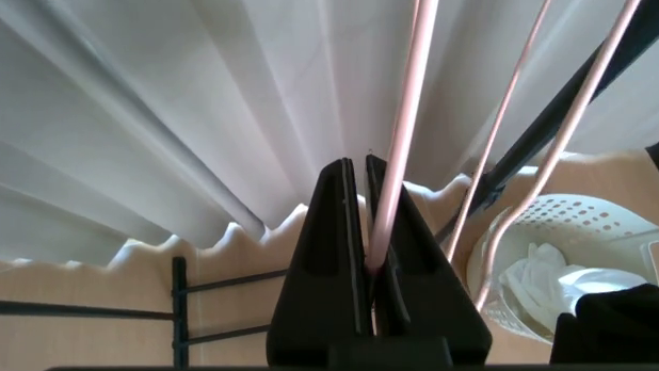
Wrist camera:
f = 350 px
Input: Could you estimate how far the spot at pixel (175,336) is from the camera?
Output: about 108.6 cm
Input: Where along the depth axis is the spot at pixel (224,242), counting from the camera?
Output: about 121.3 cm
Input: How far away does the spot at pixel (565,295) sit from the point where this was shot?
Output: about 79.8 cm
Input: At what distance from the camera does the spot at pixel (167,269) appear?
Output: about 118.6 cm
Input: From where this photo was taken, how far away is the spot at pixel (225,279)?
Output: about 115.7 cm
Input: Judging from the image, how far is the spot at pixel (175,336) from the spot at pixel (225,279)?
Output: about 22.3 cm
